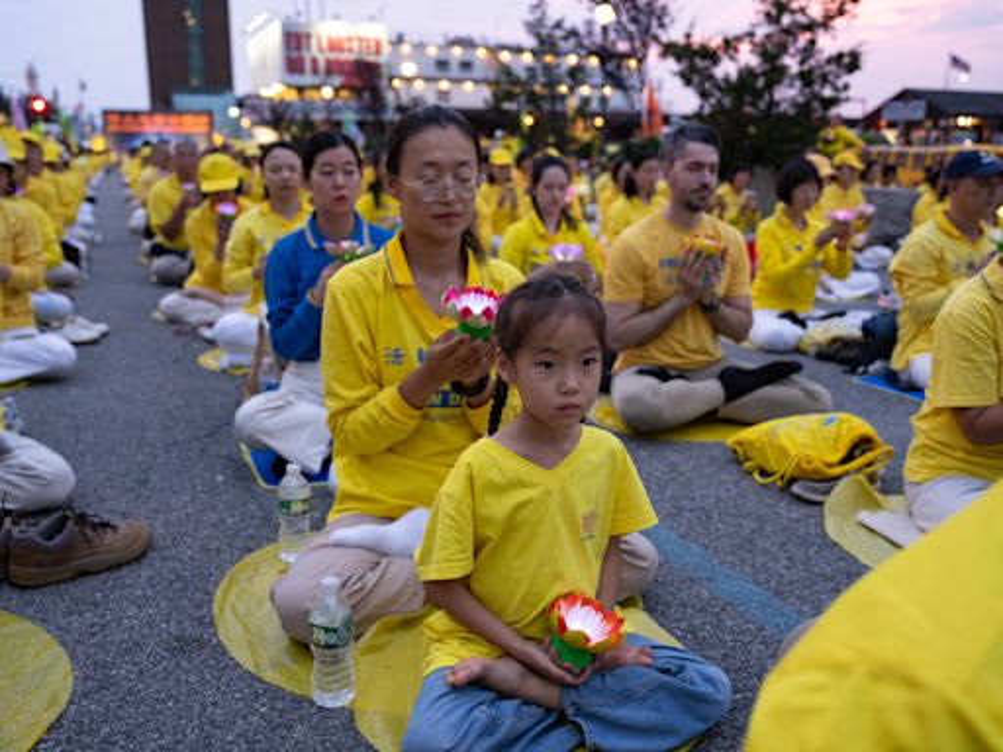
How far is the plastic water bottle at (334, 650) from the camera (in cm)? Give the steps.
Opposite edges: (329, 576), (334, 708)
Real size ≈ 40.2 cm
Size in the image = √((334 - 329)² + (708 - 576)²) = 132 px
Focal length ≈ 840 px
Distance from the camera = focal length × real size / size in the image = 840 × 40.2 / 132 = 255.8 cm
